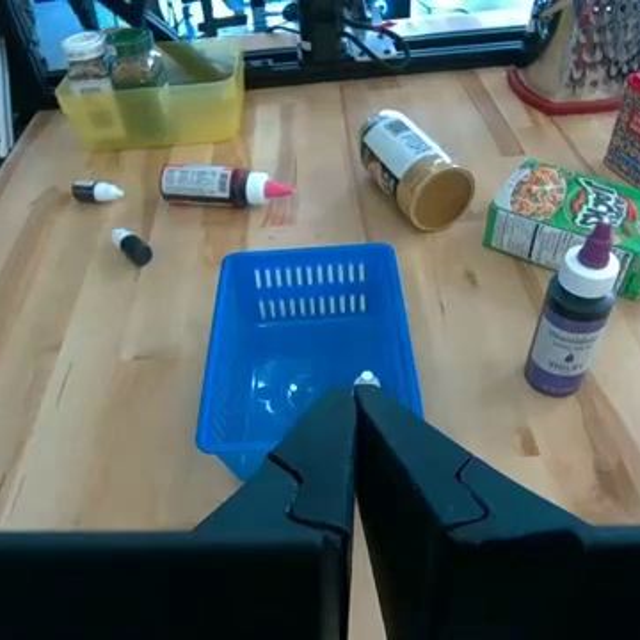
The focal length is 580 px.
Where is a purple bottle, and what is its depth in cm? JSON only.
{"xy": [582, 290], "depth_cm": 29.7}
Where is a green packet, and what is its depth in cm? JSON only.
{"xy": [553, 201], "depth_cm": 42.4}
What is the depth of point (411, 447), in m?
0.078
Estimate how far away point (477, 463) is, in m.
0.073
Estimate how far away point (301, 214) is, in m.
0.510
